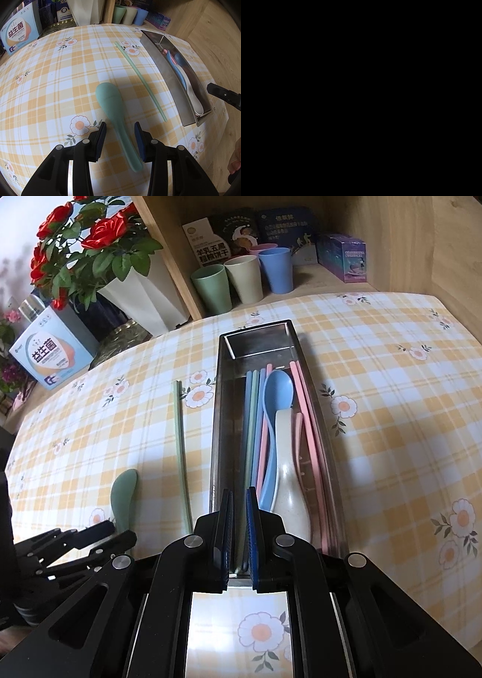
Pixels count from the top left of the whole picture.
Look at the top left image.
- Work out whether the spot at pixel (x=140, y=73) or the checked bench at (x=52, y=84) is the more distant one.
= spot at pixel (x=140, y=73)
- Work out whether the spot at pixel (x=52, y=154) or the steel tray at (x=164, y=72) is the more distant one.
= steel tray at (x=164, y=72)
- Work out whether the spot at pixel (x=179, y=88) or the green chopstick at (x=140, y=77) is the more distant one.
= green chopstick at (x=140, y=77)
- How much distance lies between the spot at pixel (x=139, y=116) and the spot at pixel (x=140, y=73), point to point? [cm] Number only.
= 9.1
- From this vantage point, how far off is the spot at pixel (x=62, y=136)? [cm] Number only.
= 11.0
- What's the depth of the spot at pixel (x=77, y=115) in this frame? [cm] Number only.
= 12.7
